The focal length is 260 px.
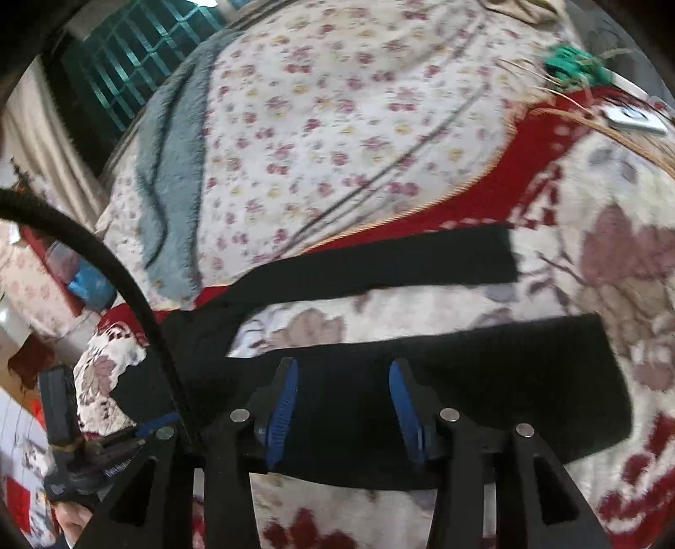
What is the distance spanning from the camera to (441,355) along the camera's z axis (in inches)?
6.57

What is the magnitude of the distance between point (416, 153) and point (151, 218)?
2.098 feet

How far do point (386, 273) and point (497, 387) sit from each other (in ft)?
0.574

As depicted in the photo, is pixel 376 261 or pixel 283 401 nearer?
pixel 283 401

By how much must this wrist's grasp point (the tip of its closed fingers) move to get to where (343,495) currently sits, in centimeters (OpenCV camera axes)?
(0.2, 9.6, 1.2)

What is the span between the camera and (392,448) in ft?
0.462

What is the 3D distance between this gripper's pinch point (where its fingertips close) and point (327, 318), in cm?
15.2

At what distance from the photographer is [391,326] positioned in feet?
0.749

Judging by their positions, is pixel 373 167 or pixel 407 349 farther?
pixel 373 167

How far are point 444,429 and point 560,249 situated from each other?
0.260 meters

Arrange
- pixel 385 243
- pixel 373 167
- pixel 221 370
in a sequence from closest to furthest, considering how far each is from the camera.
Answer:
pixel 221 370 < pixel 385 243 < pixel 373 167

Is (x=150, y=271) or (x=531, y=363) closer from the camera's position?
(x=531, y=363)

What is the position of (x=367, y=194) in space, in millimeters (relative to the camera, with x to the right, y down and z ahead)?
(47, -176, 406)

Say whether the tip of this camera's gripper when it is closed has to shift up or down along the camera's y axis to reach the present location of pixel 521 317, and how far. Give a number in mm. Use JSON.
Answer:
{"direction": "up", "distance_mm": 22}

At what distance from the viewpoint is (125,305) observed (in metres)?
0.640

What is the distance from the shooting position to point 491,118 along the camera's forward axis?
11.57 inches

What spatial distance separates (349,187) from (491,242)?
251 mm

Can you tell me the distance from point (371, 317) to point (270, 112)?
0.458 m

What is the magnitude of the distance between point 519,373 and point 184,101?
2.452 feet

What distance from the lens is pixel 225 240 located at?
516mm

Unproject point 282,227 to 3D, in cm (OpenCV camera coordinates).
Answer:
(-10.7, -13.5, 46.6)

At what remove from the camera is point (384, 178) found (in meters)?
0.389

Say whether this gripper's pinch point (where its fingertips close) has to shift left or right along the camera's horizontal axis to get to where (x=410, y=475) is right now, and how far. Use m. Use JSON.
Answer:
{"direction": "right", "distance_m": 0.042}

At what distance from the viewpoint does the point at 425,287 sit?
0.803ft

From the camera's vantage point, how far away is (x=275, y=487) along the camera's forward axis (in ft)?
0.538

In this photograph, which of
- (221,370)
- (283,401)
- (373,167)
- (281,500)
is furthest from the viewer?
(373,167)

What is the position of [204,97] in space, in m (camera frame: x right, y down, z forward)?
(-0.305, -0.459, 0.395)
